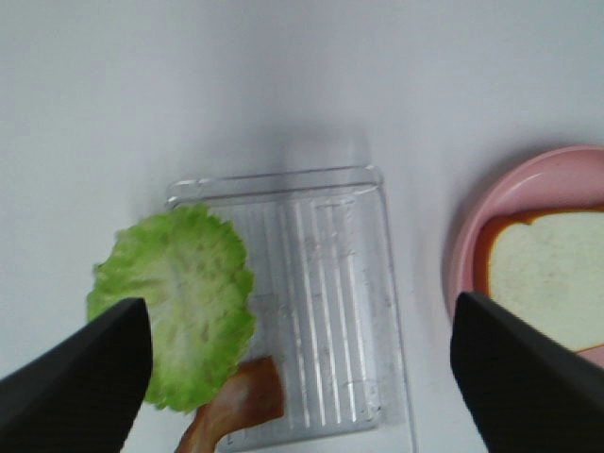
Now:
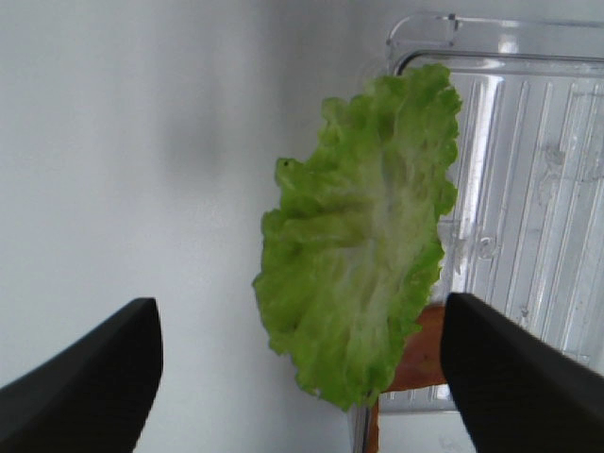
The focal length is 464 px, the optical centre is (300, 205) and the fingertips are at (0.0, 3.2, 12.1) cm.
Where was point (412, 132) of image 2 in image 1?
[188, 241]
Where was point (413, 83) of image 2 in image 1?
[177, 215]
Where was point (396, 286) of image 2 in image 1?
[203, 336]
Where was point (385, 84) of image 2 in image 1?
[158, 217]
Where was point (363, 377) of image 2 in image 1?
[176, 393]
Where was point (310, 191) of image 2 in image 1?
[115, 278]
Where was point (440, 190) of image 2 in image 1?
[232, 274]
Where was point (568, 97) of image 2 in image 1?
[311, 210]
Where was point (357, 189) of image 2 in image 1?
[151, 275]
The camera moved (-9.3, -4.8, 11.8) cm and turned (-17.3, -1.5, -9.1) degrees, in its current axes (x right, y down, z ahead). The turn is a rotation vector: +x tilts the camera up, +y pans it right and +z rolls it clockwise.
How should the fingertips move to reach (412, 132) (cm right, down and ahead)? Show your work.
Same point in image 1: (188, 241)
Lens distortion: small
Without the rotation = (188, 241) rotated by (17.3, 1.5, 9.1) degrees = (205, 82)
Parallax in x = 205 - 412 = -207 px
Pixels from centre = 205 - 300 = -95 px
Depth = (focal length · move right - pixels from centre · move ahead) / parallax = (464 · (-9.3) - (-95) · 11.8) / (-207) = (-4315.2 - (-1121)) / (-207) = -3194.2 / (-207) = 15.4 cm
Right of the camera = (x - centre x) · depth / focal length = (412 - 300) · 15.4 / 464 = 3.7 cm
Down from the camera = (y - centre y) · depth / focal length = (132 - 205) · 15.4 / 464 = -2.4 cm
Offset = (right, down, depth) - fingertips = (3.7, -2.4, 15.4) - (0.0, 3.2, 12.1) = (3.7, -5.6, 3.3) cm
Would closing now pinch that exact spot? no
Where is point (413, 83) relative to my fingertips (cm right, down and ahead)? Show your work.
Same point in image 1: (177, 215)
Lens distortion: small
Without the rotation = (177, 215) rotated by (17.3, 1.5, 9.1) degrees = (196, 52)
Parallax in x = 196 - 413 = -217 px
Pixels from centre = 196 - 300 = -104 px
Depth = (focal length · move right - pixels from centre · move ahead) / parallax = (464 · (-9.3) - (-104) · 11.8) / (-217) = (-4315.2 - (-1227.2)) / (-217) = -3088 / (-217) = 14.2 cm
Right of the camera = (x - centre x) · depth / focal length = (413 - 300) · 14.2 / 464 = 3.5 cm
Down from the camera = (y - centre y) · depth / focal length = (83 - 205) · 14.2 / 464 = -3.7 cm
Offset = (right, down, depth) - fingertips = (3.5, -3.7, 14.2) - (0.0, 3.2, 12.1) = (3.5, -6.9, 2.1) cm
Would closing now pinch that exact spot? no
